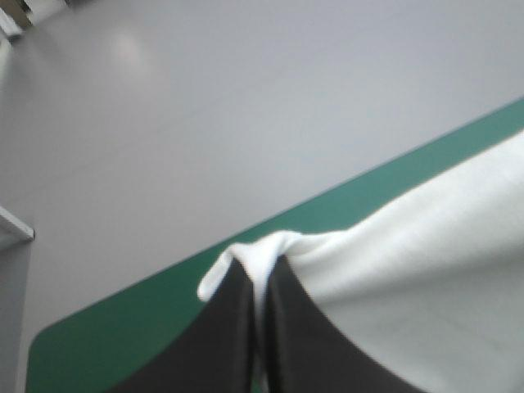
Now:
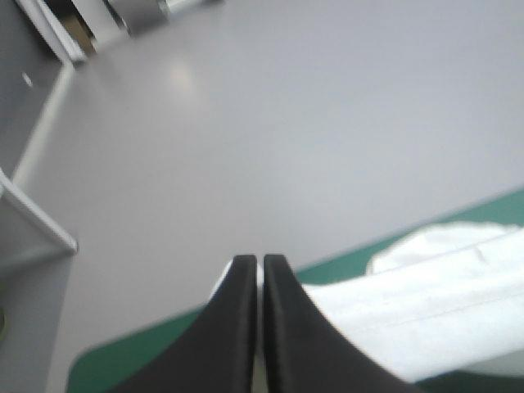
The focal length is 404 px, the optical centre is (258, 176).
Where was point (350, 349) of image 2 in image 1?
on the gripper
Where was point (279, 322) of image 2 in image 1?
on the gripper
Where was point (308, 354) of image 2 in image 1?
on the gripper
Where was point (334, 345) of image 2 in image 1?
on the gripper
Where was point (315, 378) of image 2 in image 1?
on the gripper
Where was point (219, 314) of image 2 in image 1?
on the gripper
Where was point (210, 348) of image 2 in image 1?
on the gripper
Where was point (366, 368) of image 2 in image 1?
on the gripper
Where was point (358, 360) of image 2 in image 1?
on the gripper
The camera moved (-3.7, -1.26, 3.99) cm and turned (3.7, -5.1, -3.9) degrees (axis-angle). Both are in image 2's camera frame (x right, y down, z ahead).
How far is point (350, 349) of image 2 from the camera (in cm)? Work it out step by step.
Match in image 1: it moves with the camera, so can't triangulate
Depth ≈ 7.0 cm
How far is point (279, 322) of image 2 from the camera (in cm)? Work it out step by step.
Match in image 1: it moves with the camera, so can't triangulate
Depth ≈ 8.1 cm
